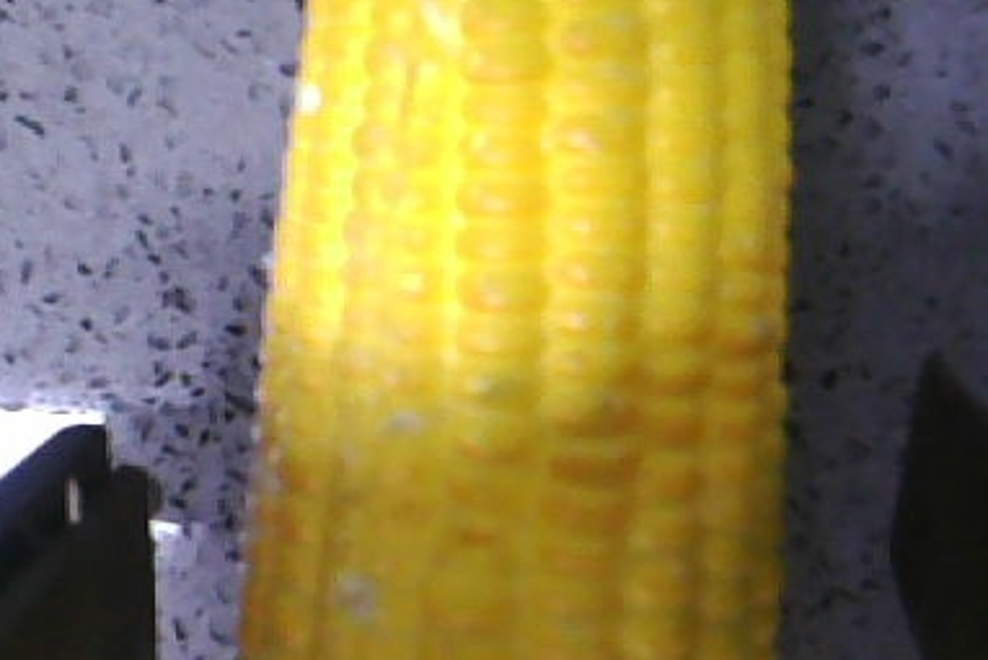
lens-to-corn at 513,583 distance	4.1in.
